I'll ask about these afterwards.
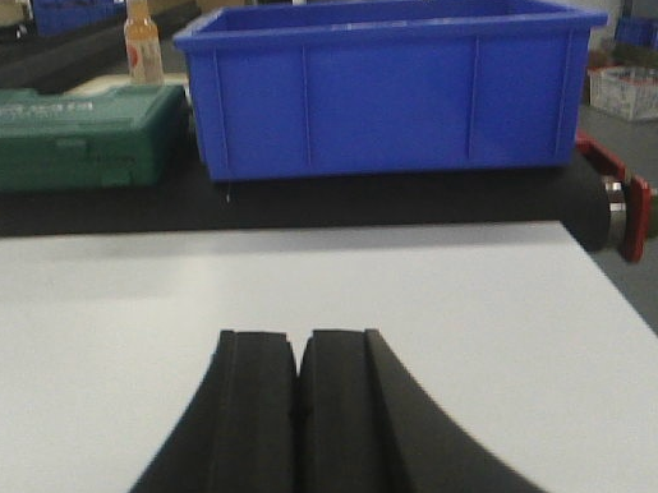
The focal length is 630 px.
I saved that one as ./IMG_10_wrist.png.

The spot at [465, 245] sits 0.681m from the camera.
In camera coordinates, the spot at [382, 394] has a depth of 0.098m.
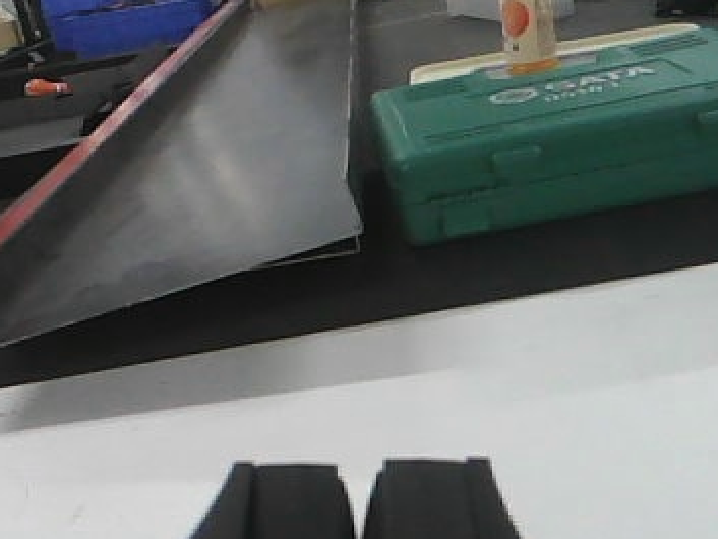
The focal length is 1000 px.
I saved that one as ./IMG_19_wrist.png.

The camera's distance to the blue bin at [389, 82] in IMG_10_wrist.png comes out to 0.712m.
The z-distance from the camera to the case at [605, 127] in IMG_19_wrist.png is 0.760m.
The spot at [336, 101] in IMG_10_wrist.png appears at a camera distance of 0.722m.
